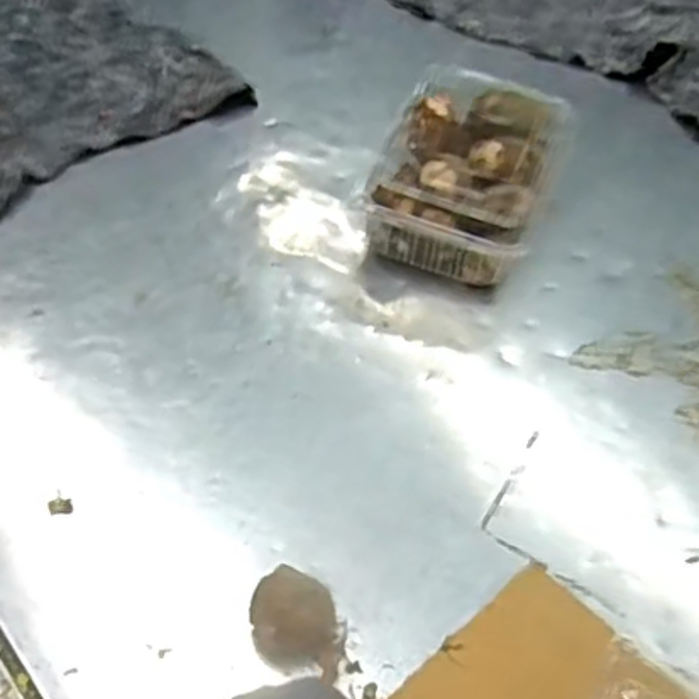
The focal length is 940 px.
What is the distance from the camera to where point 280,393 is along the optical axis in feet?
2.070

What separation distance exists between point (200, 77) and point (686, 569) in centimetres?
54.6

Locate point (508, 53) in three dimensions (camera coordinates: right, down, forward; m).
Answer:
(0.140, -0.260, 0.869)

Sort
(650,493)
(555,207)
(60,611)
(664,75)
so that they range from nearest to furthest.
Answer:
(60,611) → (650,493) → (555,207) → (664,75)

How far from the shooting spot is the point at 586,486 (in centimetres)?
62.0

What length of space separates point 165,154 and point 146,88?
0.076 m

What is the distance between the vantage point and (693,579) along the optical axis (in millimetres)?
589

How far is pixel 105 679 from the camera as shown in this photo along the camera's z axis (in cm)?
50.1

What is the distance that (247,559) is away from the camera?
55.7 centimetres

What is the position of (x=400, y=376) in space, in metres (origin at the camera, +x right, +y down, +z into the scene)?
(0.035, 0.019, 0.658)

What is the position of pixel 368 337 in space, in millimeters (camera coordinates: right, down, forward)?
(13, -8, 677)

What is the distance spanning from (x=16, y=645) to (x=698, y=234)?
592mm

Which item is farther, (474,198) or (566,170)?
(566,170)

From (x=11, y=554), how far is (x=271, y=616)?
0.163 m

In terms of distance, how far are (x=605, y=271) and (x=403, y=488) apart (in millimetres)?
249

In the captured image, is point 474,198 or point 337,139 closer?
point 474,198

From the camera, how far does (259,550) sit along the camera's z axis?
56.1cm

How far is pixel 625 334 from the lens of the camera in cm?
69.3

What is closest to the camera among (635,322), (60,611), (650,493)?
(60,611)

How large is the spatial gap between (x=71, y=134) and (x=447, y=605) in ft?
1.539

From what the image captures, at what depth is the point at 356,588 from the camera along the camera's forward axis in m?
0.553

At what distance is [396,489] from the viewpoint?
0.597 meters
